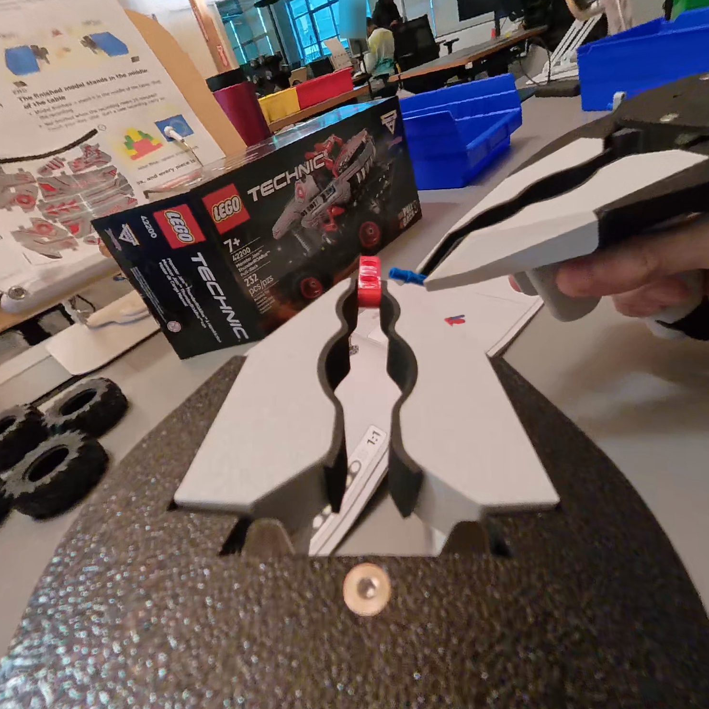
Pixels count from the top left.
- larger camera distance the surface at (492, 353) or the open instruction booklet at (472, 313): the open instruction booklet at (472, 313)
- the instruction board at (10, 74) camera distance: 0.339 metres
- nearer item, the grey table at (656, 437) vs the red L-shaped beam at (368, 281): the red L-shaped beam
- camera range to the black set box at (268, 223): 0.327 metres
- nearest to cam (the surface at (534, 330)|the surface at (46, 12)): the surface at (534, 330)
- more distant of the surface at (417, 96) / the surface at (422, 645): the surface at (417, 96)
- depth at the surface at (555, 341): 0.249 metres
